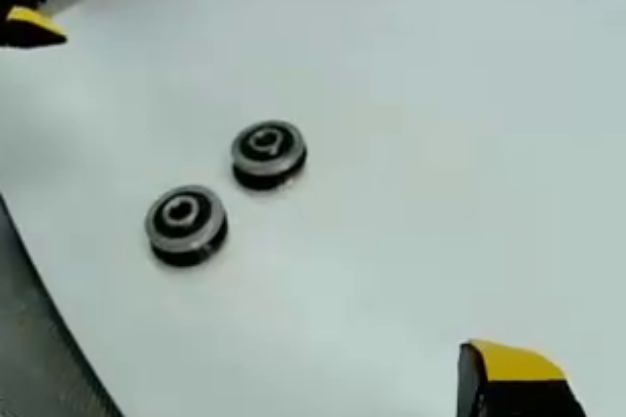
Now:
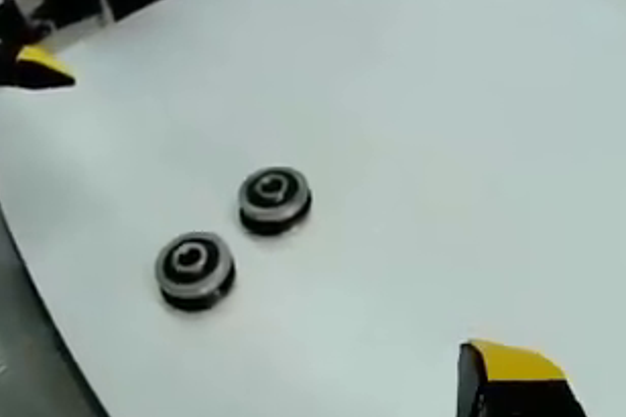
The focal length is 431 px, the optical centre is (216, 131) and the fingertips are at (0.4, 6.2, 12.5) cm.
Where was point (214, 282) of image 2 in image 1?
[206, 237]
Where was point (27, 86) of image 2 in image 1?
[17, 45]
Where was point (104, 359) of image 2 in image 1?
[94, 318]
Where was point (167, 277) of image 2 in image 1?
[158, 231]
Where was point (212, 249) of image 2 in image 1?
[204, 202]
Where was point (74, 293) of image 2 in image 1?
[65, 255]
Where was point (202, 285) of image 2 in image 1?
[193, 240]
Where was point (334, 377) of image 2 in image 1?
[330, 337]
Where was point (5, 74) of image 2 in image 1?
out of view
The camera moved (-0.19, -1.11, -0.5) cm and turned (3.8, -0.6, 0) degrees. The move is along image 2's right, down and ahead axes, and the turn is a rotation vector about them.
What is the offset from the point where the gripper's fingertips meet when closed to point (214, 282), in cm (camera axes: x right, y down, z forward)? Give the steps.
Same point in image 1: (206, 237)
Lens distortion: too large to triangulate
Depth ≈ 20.6 cm
Right of the camera ≈ -0.1 cm
Down from the camera ≈ 7.5 cm
From the fingertips = (right, down, depth) − fingertips = (-0.1, 7.5, 20.6) − (0.4, 6.2, 12.5) = (-0.5, 1.3, 8.1) cm
Between the fingers? no
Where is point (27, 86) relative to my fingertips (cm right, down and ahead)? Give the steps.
Same point in image 1: (17, 45)
Lens distortion: too large to triangulate
Depth ≈ 29.6 cm
Right of the camera ≈ -14.0 cm
Down from the camera ≈ -3.4 cm
From the fingertips = (right, down, depth) − fingertips = (-14.0, -3.4, 29.6) − (0.4, 6.2, 12.5) = (-14.4, -9.6, 17.1) cm
Between the fingers? no
